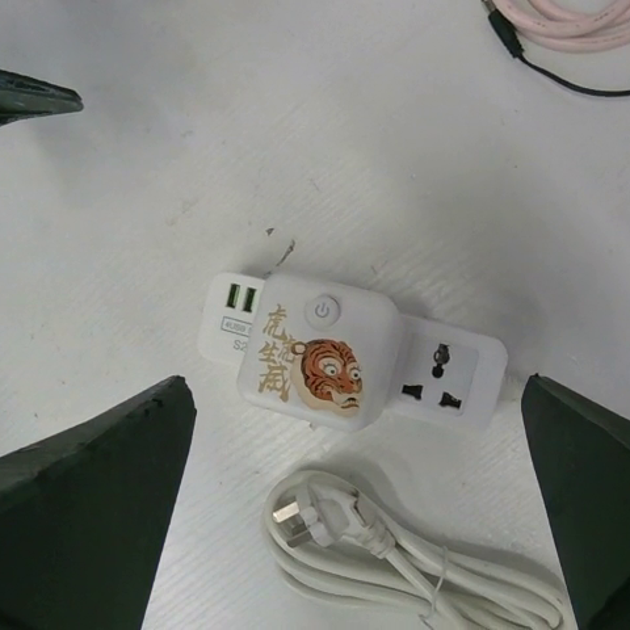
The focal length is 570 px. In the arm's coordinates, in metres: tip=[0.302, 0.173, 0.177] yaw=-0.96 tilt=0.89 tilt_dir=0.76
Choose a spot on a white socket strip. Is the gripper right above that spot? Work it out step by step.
White socket strip: at (445, 374)
Where the gripper would land: (393, 366)
Gap right in the image ~ 0.018 m
Gap up in the image ~ -0.008 m
Image right, in the arm's axes = (cos(yaw), sin(yaw)) = (cos(-0.96), sin(-0.96)) = (0.574, -0.819)
Image up, in the arm's axes = (-sin(yaw), cos(yaw)) = (0.819, 0.574)
Move = gap right * image right + gap up * image up = 0.018 * (0.574, -0.819) + (-0.008) * (0.819, 0.574) = (0.004, -0.019) m
Target = tip + move = (0.302, 0.173) + (0.004, -0.019) = (0.306, 0.154) m
Distance to move = sqrt(0.004**2 + (-0.019)**2) = 0.019 m
Lined up (within 0.02 m)? 0.019 < 0.02, so yes
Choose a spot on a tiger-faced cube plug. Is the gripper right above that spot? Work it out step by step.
Tiger-faced cube plug: at (315, 352)
Where the gripper would land: (393, 366)
Gap right in the image ~ -0.027 m
Gap up in the image ~ 0.007 m
Image right, in the arm's axes = (cos(yaw), sin(yaw)) = (cos(-0.96), sin(-0.96)) = (0.574, -0.819)
Image up, in the arm's axes = (-sin(yaw), cos(yaw)) = (0.819, 0.574)
Move = gap right * image right + gap up * image up = -0.027 * (0.574, -0.819) + 0.007 * (0.819, 0.574) = (-0.010, 0.026) m
Target = tip + move = (0.302, 0.173) + (-0.010, 0.026) = (0.292, 0.199) m
Distance to move = sqrt((-0.010)**2 + 0.026**2) = 0.028 m
Lined up (within 0.02 m)? 0.028 >= 0.02, so no
